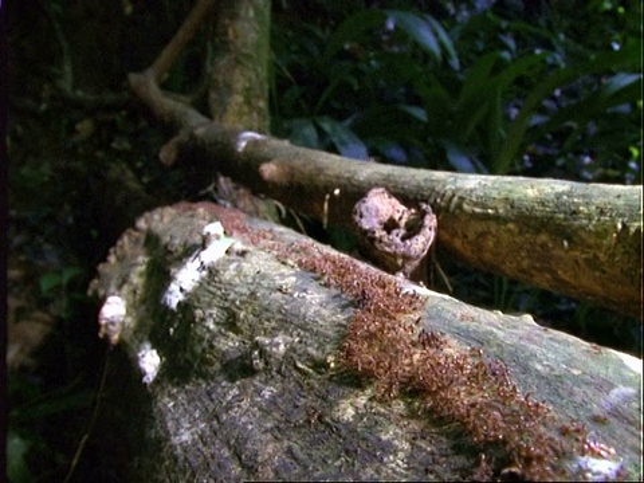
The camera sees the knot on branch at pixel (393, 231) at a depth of 79.8 centimeters.
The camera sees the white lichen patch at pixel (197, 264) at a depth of 81.8 centimeters.
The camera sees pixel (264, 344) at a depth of 67.9 centimeters.
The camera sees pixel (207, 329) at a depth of 74.0 centimeters.
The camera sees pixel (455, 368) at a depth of 59.5 centimeters.
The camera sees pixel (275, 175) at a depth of 98.5 centimeters.
